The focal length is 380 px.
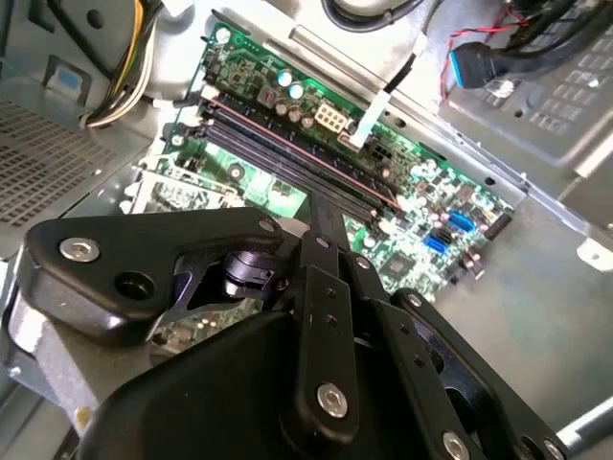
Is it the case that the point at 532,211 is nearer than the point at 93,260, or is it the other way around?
the point at 93,260

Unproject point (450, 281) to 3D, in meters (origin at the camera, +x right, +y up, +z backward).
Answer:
(0.117, -0.042, -0.305)

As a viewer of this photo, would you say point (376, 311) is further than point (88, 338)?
Yes

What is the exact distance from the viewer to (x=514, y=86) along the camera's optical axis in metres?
0.184

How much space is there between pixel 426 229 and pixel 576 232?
3.71 inches

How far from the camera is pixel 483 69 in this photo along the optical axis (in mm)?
195

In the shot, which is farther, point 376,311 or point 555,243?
point 555,243

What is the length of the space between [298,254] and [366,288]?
23 mm

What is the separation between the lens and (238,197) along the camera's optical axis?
27.3 centimetres

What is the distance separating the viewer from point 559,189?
0.137 meters

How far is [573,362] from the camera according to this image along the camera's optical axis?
20.0cm

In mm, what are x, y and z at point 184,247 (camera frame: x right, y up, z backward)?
(-27, -4, -85)

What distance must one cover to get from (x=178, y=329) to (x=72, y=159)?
18.5 cm

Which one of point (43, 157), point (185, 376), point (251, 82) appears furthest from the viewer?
point (251, 82)

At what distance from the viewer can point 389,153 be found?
247mm

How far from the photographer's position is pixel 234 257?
0.108 metres

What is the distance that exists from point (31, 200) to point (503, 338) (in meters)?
0.275

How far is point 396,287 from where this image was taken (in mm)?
316

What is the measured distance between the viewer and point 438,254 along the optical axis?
30.0 cm

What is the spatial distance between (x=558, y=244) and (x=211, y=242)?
23.8 centimetres

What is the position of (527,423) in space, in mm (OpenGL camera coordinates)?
(50, -43, -84)

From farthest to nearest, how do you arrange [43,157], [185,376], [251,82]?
[251,82] > [43,157] > [185,376]
